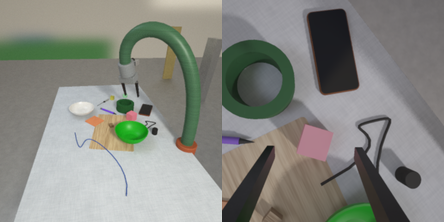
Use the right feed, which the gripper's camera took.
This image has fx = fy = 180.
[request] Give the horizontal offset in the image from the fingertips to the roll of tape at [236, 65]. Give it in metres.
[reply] left by 0.115 metres
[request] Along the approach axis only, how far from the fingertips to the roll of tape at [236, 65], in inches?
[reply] 5.1 inches
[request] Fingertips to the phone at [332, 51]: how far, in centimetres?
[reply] 20.0 centimetres
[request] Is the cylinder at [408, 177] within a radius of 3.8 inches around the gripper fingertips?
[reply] no
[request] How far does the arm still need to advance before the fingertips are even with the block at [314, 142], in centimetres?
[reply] 9.4 centimetres
